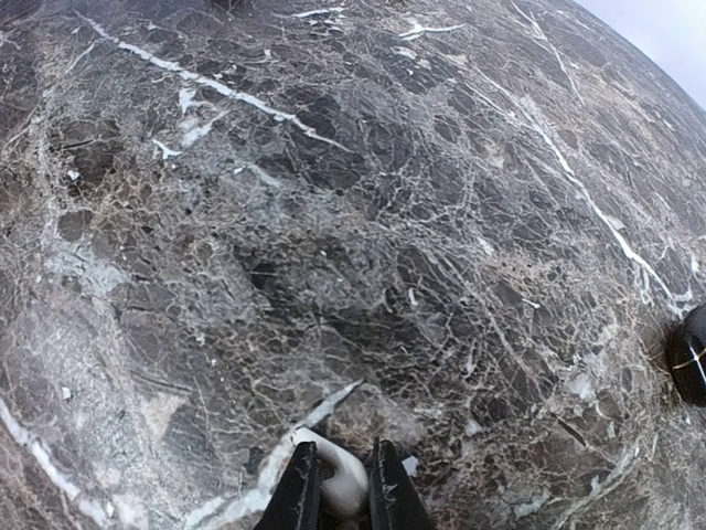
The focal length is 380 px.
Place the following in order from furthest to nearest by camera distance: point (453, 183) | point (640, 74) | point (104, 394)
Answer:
point (640, 74) → point (453, 183) → point (104, 394)

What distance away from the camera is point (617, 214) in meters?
0.167

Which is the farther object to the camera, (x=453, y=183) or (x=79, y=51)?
(x=79, y=51)

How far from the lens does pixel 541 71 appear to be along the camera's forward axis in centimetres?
22.3

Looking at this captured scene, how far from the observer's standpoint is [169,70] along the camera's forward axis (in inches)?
6.86

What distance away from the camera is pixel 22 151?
5.53 inches

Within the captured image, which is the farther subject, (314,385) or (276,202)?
(276,202)

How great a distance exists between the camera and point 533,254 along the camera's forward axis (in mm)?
146

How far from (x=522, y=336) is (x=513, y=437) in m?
0.038

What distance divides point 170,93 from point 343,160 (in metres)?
0.099

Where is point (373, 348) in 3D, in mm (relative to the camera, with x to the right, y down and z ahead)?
(10, 27, 121)

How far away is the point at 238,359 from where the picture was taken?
0.374ft

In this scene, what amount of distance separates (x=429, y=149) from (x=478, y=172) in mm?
25

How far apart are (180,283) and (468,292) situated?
0.338ft

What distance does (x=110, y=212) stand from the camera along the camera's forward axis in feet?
0.431

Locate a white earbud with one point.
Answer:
[345, 476]

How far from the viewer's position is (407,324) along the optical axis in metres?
0.126

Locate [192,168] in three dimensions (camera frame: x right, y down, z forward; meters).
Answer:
(-0.062, -0.040, 0.145)
